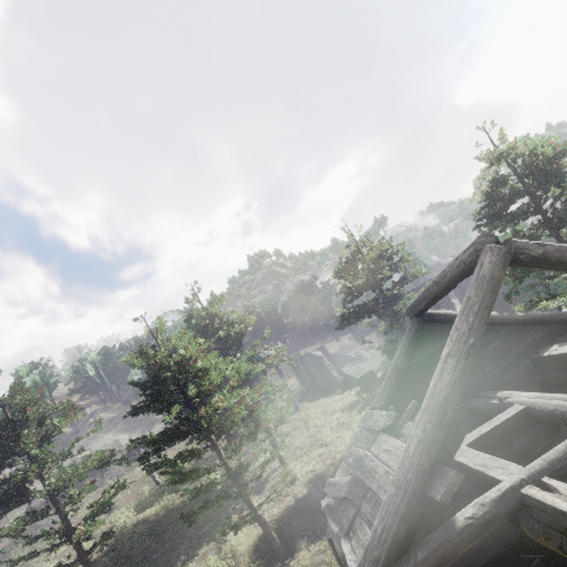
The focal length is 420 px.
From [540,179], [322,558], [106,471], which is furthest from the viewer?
[106,471]

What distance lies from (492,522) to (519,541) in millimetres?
6478

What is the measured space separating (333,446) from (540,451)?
15353mm

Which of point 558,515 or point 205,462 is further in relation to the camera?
point 205,462

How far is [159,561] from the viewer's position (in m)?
19.3

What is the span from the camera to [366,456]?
735 cm

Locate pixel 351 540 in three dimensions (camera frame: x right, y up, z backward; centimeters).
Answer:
(113, -429, -644)

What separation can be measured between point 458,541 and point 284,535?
40.1ft

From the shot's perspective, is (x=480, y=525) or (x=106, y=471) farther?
(x=106, y=471)

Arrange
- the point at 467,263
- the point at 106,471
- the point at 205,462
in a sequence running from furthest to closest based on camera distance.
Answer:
1. the point at 106,471
2. the point at 205,462
3. the point at 467,263

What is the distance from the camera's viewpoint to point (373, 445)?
7.56 meters

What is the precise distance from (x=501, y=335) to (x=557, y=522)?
6895mm

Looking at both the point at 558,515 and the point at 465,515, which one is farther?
the point at 465,515

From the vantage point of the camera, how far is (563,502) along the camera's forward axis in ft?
14.0

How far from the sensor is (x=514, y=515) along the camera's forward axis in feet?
17.2

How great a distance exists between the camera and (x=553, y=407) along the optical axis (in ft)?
22.1

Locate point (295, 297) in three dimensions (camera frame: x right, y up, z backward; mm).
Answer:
(2523, -3116, -77356)

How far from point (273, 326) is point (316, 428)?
43.4 metres

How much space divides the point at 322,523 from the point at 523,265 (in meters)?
13.0

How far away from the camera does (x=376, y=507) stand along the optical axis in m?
6.24

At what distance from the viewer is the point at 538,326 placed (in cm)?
1065

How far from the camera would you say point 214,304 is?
25.9 metres

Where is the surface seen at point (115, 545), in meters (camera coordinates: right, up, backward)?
(-9.79, -15.51, -24.11)
